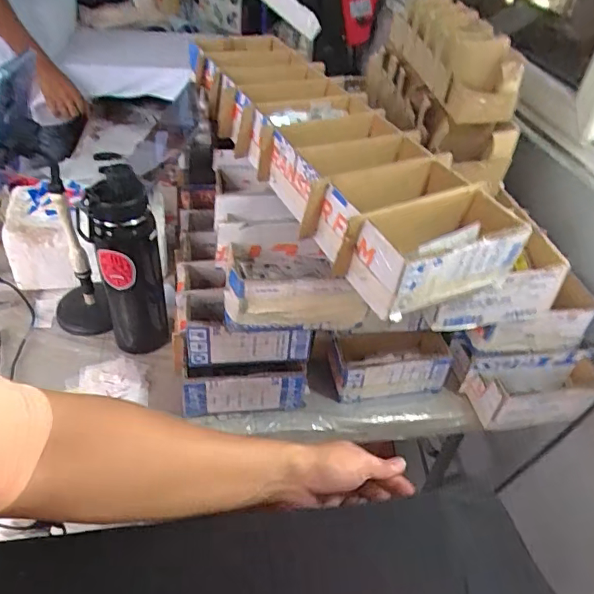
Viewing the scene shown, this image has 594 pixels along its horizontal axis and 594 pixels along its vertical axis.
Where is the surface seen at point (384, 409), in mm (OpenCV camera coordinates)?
(125, 160, 719)

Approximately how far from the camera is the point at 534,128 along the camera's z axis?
0.879 m

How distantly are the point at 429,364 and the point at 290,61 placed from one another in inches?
19.92

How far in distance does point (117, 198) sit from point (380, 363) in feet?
1.306

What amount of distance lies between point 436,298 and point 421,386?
24.6 centimetres

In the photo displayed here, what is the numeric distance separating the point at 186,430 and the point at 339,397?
334 millimetres

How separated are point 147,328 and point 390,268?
0.418 meters

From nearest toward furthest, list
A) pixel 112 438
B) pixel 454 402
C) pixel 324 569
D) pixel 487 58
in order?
pixel 112 438 < pixel 324 569 < pixel 487 58 < pixel 454 402

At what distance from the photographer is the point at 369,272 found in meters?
0.500

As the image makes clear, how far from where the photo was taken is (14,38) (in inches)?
48.78

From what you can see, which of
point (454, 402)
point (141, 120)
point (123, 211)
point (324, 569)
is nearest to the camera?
point (324, 569)

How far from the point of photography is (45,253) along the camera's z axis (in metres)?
0.800

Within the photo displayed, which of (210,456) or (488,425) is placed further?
(488,425)

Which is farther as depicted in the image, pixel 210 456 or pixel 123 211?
pixel 123 211

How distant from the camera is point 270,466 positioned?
0.467m

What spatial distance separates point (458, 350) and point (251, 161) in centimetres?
42.1

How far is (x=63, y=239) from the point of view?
0.777 meters

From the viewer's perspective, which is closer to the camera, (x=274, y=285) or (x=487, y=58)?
(x=274, y=285)

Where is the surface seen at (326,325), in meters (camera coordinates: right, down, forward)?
(0.035, 0.033, 0.592)

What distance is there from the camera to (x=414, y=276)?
1.513 ft

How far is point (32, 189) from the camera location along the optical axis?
83.6cm

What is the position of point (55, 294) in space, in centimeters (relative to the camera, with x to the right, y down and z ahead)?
(-40.1, -0.4, 83.3)

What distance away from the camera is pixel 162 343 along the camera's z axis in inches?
30.11
